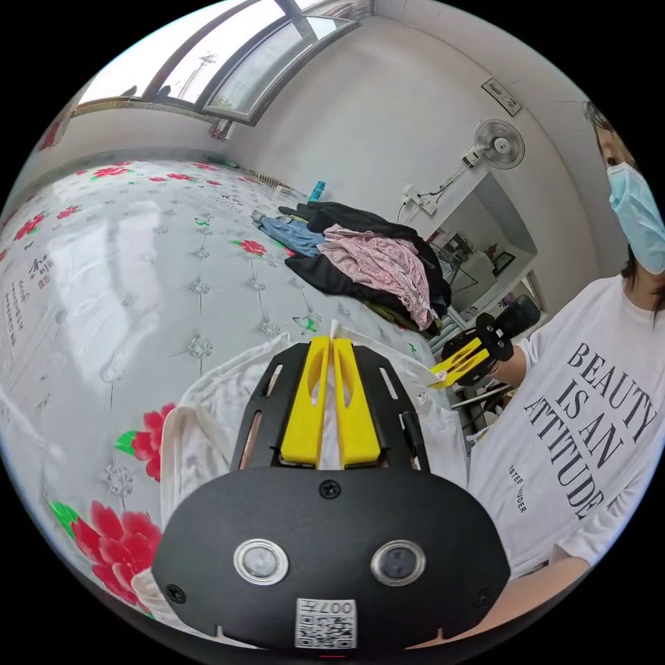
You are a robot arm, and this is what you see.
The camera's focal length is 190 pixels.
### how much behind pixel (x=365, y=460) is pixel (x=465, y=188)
around 50 inches

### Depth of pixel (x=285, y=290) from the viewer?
around 18 inches

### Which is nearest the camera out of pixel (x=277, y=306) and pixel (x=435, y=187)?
pixel (x=277, y=306)

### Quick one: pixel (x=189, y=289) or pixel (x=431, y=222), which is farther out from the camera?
pixel (x=431, y=222)

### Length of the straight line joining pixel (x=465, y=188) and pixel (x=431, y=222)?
around 22 inches

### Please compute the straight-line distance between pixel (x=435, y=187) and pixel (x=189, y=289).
around 85 inches

